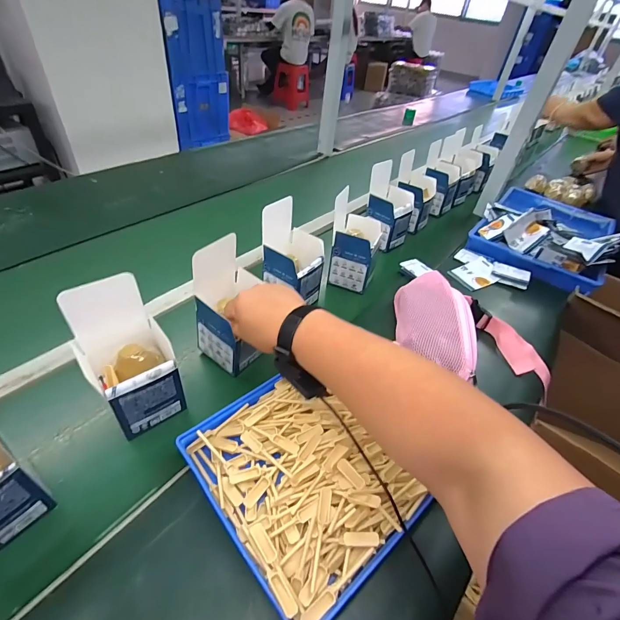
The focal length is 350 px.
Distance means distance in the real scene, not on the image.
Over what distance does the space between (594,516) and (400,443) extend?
0.418 ft

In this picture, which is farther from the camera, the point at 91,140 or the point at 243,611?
the point at 91,140

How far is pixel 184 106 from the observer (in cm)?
219.0

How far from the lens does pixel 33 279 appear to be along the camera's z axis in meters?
0.715

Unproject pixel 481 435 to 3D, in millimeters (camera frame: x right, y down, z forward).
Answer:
(122, 89, 246)

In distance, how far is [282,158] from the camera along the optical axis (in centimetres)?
122.1

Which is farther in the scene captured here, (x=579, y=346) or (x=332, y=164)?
(x=332, y=164)

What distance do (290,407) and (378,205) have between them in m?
0.542

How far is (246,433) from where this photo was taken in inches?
17.16

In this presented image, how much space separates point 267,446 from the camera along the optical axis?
42.8 centimetres

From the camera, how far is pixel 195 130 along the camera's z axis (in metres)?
2.298

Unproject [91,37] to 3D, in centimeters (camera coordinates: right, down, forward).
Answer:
(-107.9, -134.8, 171.3)

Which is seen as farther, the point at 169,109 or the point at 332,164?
the point at 169,109

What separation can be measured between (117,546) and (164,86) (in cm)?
239.8

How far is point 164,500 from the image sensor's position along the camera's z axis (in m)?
0.389

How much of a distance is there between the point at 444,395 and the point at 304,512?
7.98 inches

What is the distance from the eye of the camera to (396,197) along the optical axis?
0.826 m

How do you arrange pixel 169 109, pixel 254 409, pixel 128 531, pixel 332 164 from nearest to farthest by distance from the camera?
pixel 128 531 < pixel 254 409 < pixel 332 164 < pixel 169 109

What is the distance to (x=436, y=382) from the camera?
0.919 feet

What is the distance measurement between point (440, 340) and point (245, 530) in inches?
14.84

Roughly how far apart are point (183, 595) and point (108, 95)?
7.652 feet

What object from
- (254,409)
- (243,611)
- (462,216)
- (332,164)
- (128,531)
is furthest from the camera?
(332,164)

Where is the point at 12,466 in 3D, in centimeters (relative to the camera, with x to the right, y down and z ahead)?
(-27.7, 14.6, 32.3)
